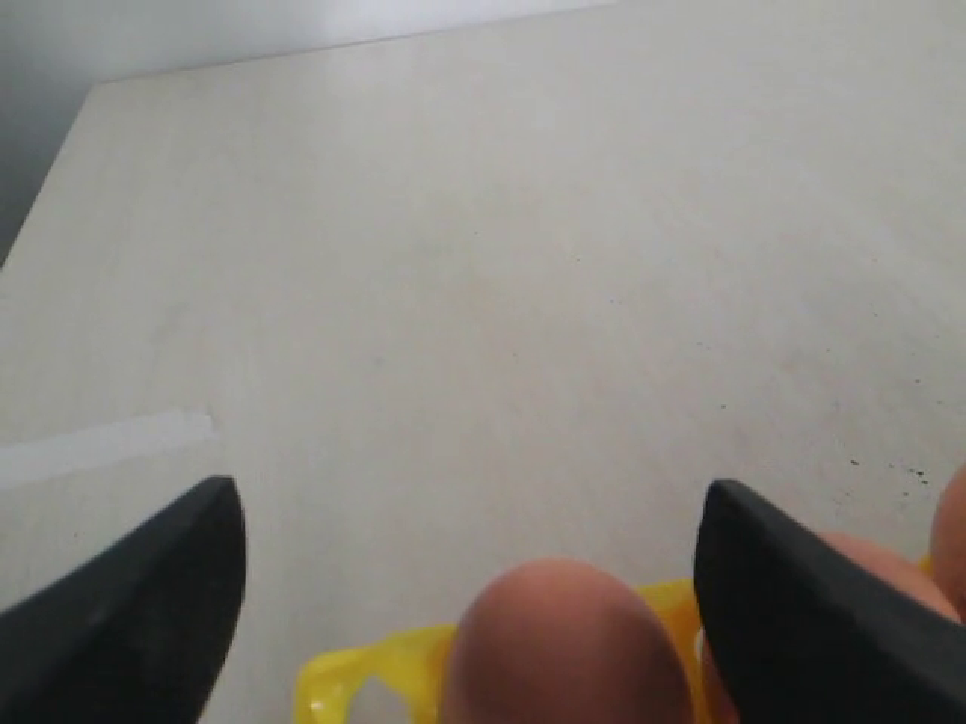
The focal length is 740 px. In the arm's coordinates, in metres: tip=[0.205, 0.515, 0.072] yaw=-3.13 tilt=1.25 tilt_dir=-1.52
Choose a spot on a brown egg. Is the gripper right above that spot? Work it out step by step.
Brown egg: at (551, 641)
Going straight down, the gripper lands at: (482, 570)
Offset right in the picture ≈ 0.011 m
Offset up in the picture ≈ -0.016 m
Picture right, in the arm's axes = (cos(yaw), sin(yaw)) = (cos(-3.13), sin(-3.13)) = (-1.000, -0.012)
Picture up, in the arm's axes = (-sin(yaw), cos(yaw)) = (0.012, -1.000)
Move = offset right · picture right + offset up · picture up = 0.011 · (-1.000, -0.012) + (-0.016) · (0.012, -1.000) = (-0.011, 0.016) m
Goal = tip + move = (0.205, 0.515) + (-0.011, 0.016) = (0.194, 0.531) m
Distance to move = √((-0.011)² + 0.016²) = 0.019 m
Lined up (within 0.02 m)? 0.019 < 0.02, so yes
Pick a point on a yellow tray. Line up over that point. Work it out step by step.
Yellow tray: at (340, 687)
Going straight down, the gripper lands at: (482, 570)
Offset right in the picture ≈ -0.031 m
Offset up in the picture ≈ 0.000 m
Picture right, in the arm's axes = (cos(yaw), sin(yaw)) = (cos(-3.13), sin(-3.13)) = (-1.000, -0.012)
Picture up, in the arm's axes = (-sin(yaw), cos(yaw)) = (0.012, -1.000)
Move = offset right · picture right + offset up · picture up = -0.031 · (-1.000, -0.012) + 0.000 · (0.012, -1.000) = (0.031, 0.000) m
Goal = tip + move = (0.205, 0.515) + (0.031, 0.000) = (0.236, 0.515) m
Distance to move = √(0.031² + 0.000²) = 0.031 m
Lined up already (within 0.02 m)? 0.031 ≥ 0.02, so no
